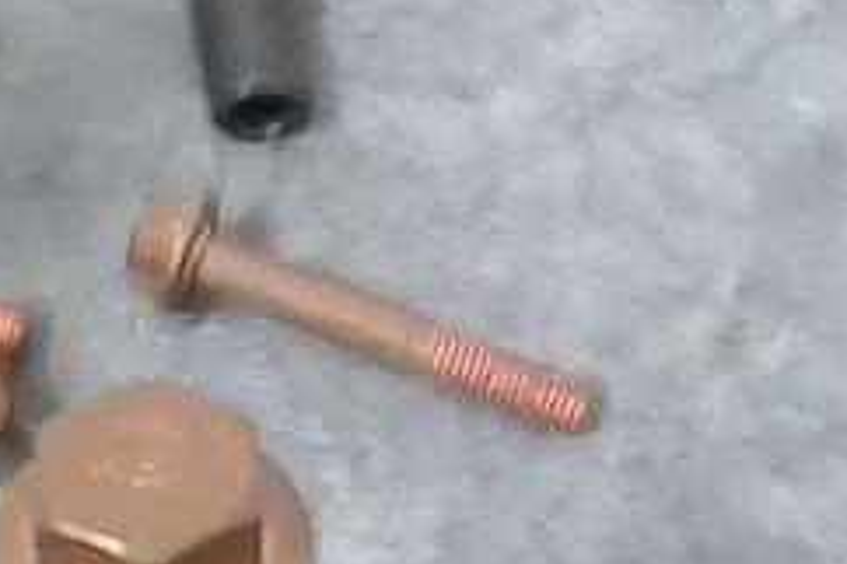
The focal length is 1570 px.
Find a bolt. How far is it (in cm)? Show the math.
Position in the image: (183, 253)
Opposite edges: (136, 236), (572, 375)
Apparent span = sqrt((572 - 136)^2 + (375 - 236)^2) = 458 px
True span ≈ 7.1 cm
Distance from the camera = focal length * true span / apparent span = 1570 * 7.1 / 458 = 24.3 cm
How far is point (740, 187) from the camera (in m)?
0.263
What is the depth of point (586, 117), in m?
0.269
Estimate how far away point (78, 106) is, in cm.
27.4
